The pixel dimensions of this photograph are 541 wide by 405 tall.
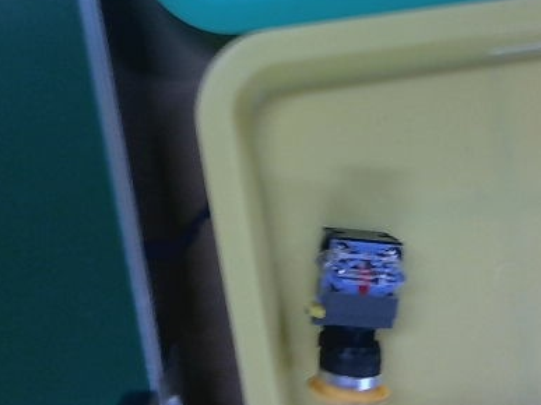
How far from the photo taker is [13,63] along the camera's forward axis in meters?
0.218

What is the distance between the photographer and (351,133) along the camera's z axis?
0.979 ft

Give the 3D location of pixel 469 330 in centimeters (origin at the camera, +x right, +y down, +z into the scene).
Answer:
(9.8, 6.3, 31.9)

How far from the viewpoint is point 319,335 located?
0.302m

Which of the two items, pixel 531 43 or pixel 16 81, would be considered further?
pixel 531 43

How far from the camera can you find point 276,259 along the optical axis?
0.306 metres

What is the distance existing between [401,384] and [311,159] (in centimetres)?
12.0

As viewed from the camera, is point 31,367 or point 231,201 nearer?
point 31,367

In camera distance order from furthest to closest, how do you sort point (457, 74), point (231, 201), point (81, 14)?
1. point (457, 74)
2. point (231, 201)
3. point (81, 14)

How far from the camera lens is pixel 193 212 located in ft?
0.994

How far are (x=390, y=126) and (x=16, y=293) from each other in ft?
0.565

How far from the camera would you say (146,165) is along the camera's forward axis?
0.977 ft

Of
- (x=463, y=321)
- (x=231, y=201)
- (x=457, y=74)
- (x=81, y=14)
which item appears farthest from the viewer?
(x=463, y=321)

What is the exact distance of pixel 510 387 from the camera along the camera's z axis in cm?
32.5

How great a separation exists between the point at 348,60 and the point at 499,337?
6.22 inches

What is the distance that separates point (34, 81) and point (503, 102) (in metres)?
0.206

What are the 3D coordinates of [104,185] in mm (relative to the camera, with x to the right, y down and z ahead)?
(-57, -6, 226)

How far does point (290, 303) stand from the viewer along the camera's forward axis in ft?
1.019

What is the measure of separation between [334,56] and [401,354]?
149 millimetres

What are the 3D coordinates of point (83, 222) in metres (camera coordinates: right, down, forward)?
(-0.064, 0.007, 0.228)

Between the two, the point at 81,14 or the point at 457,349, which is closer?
the point at 81,14

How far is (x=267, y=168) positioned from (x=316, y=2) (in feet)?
0.258

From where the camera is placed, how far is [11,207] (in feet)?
0.740
